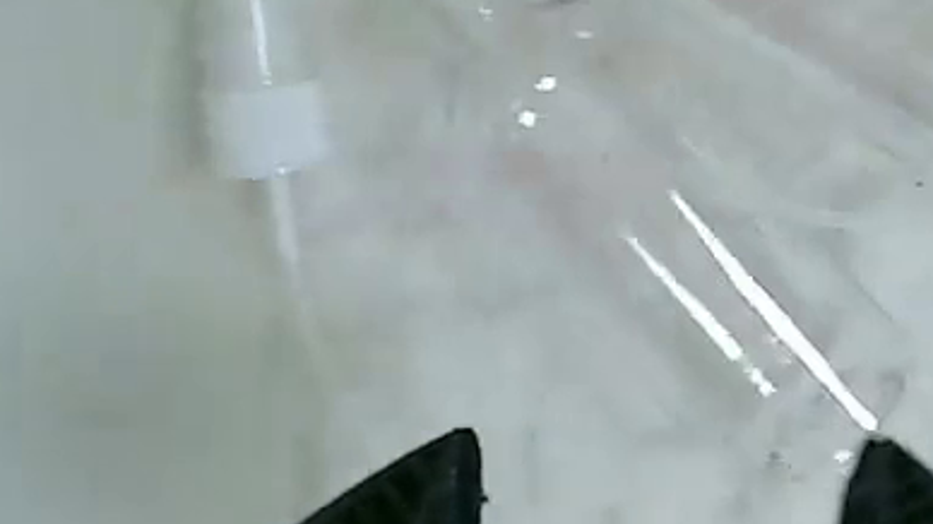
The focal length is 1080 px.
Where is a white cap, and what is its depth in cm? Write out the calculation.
Pixel: (263, 104)
Endpoints: (203, 78), (307, 57)
Span in pixels = √((307 − 203)² + (78 − 57)²) = 106 px
Physical span ≈ 2.1 cm
Depth = focal length × physical span / span in pixels = 1080 × 2.1 / 106 = 21.4 cm
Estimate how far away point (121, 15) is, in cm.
20.8
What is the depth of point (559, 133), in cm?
21.2
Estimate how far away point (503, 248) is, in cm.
21.9
